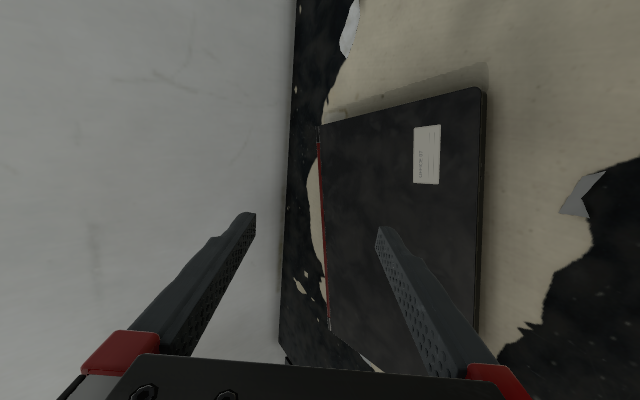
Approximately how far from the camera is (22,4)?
0.283 metres

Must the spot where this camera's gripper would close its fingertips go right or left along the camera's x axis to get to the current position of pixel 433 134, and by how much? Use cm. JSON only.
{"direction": "right", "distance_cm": 12.4}

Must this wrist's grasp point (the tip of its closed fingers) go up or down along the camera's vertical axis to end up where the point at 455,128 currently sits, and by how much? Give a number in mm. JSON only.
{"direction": "up", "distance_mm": 92}

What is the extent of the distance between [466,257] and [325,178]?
9.39 inches

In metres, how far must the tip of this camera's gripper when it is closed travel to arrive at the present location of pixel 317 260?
0.375

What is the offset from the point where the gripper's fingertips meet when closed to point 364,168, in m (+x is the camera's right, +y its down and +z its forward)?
(0.065, -0.065, 0.184)

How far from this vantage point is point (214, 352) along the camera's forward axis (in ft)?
2.056

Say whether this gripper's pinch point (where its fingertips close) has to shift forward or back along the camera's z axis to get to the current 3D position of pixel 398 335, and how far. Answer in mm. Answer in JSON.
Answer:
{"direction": "forward", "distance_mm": 179}

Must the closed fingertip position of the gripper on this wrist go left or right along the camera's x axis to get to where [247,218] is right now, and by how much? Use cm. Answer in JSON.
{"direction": "left", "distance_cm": 4.2}

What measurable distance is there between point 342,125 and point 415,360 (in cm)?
34.0

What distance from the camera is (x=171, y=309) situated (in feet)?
0.257

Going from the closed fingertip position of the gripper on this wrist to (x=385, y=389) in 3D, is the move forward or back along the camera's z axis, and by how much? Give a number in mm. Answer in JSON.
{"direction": "back", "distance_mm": 114}

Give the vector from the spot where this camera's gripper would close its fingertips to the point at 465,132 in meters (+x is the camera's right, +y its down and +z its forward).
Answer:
(0.144, -0.087, 0.076)

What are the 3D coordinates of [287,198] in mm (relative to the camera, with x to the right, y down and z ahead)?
(-77, -4, 589)

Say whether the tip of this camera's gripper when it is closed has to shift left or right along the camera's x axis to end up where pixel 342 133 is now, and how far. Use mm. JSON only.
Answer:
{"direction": "right", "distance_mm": 36}

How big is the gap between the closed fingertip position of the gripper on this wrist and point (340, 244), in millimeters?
258

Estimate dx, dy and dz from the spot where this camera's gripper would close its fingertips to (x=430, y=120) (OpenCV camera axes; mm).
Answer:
(121, -106, 101)

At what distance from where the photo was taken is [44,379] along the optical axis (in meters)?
0.420

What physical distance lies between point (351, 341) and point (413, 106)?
38.5 cm

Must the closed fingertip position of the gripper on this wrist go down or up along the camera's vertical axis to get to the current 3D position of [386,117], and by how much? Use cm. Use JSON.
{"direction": "up", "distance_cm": 12.4}
